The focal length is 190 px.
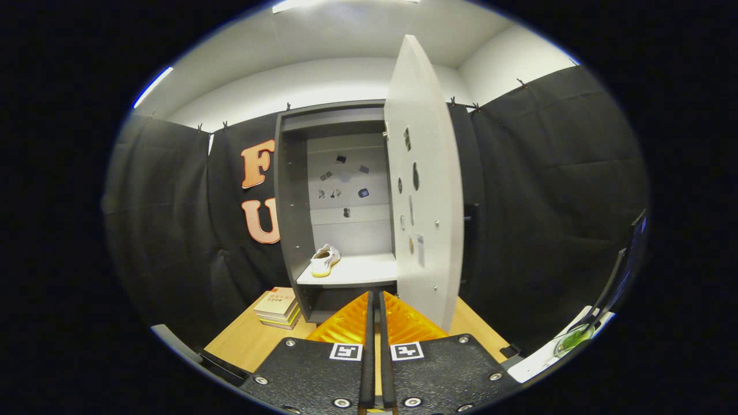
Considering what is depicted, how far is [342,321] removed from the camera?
95mm

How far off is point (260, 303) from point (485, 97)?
1910mm

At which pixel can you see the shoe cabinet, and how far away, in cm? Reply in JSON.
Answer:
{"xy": [292, 218], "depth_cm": 58.5}

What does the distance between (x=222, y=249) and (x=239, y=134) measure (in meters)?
0.836

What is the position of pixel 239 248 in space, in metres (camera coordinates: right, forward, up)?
(-0.846, 0.952, -0.238)

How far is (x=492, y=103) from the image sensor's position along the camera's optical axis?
31.19 inches

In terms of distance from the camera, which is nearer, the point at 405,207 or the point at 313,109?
the point at 405,207

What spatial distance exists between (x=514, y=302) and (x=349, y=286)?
97.8 cm

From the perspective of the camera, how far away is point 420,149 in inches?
9.19

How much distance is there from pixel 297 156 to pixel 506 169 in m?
1.053

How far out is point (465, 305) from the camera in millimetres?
693

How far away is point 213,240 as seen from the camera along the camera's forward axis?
84.7 centimetres

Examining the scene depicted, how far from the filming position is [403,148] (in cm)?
32.2

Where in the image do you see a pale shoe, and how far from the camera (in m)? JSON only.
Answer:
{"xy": [324, 260], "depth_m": 0.577}

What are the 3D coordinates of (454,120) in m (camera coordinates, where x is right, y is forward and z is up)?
(0.496, 0.964, 0.679)

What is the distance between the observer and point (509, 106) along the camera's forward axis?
67.4 centimetres

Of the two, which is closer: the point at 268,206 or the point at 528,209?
the point at 528,209

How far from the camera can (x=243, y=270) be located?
3.091ft

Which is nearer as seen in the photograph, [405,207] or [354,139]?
[405,207]
